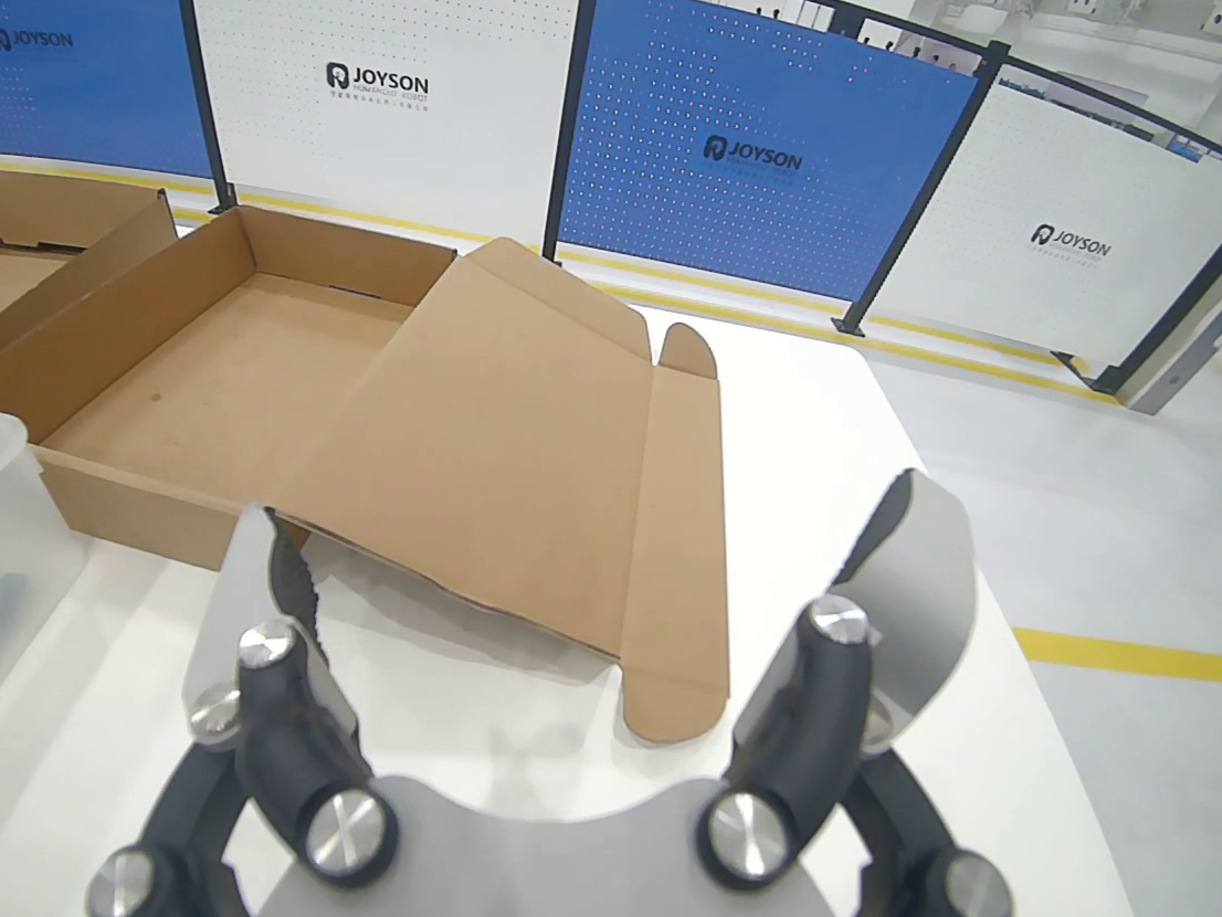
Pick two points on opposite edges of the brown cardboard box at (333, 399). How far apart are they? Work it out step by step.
Physical span ≈ 48.5 cm
Edges: (75, 304), (724, 543)
Apparent span = √((724 - 75)² + (543 - 304)²) = 692 px
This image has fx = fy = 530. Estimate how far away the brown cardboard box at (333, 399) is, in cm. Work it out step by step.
Depth = focal length × physical span / apparent span = 530 × 48.5 / 692 = 37.1 cm
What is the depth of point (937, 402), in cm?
210.7
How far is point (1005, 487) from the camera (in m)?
1.784
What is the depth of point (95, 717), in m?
0.238
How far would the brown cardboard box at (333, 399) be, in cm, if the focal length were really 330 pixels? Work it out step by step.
Depth = focal length × physical span / apparent span = 330 × 48.5 / 692 = 23.1 cm
